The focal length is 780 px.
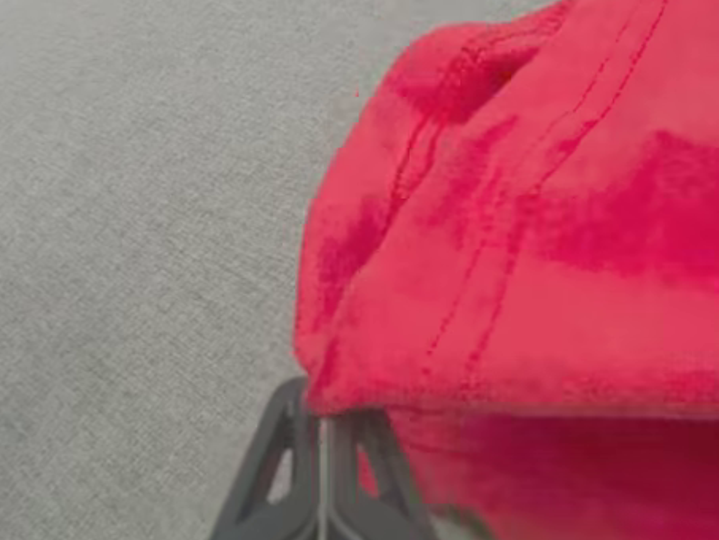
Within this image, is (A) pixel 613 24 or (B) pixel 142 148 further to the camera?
(B) pixel 142 148

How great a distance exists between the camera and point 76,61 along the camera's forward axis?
1.254ft

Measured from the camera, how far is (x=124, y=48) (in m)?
0.37

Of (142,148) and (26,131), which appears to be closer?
(142,148)

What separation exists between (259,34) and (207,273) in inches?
5.60

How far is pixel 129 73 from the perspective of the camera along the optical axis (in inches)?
13.99

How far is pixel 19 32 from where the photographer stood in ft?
1.44

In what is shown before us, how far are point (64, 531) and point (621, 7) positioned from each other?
18.3 cm

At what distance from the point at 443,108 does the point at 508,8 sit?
6.21 inches

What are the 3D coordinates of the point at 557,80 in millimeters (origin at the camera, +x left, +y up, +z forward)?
(-35, 34, 144)

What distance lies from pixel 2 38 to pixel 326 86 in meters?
0.25

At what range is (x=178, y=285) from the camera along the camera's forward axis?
24.5 cm

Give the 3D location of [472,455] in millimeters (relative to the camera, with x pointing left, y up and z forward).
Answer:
(-21, -35, 148)

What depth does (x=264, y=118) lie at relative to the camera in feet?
0.96

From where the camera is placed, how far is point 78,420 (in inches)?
8.84

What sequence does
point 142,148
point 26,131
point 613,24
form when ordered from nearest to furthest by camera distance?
point 613,24, point 142,148, point 26,131

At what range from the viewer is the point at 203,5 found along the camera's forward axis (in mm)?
384

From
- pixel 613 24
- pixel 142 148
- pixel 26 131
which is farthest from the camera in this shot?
pixel 26 131

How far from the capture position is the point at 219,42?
0.35 metres

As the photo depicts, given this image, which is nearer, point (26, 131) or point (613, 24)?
point (613, 24)

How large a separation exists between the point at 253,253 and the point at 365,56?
10.4 cm

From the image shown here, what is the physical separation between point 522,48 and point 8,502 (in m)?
0.18

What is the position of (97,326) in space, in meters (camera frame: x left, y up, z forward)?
(0.084, -0.018, 0.246)
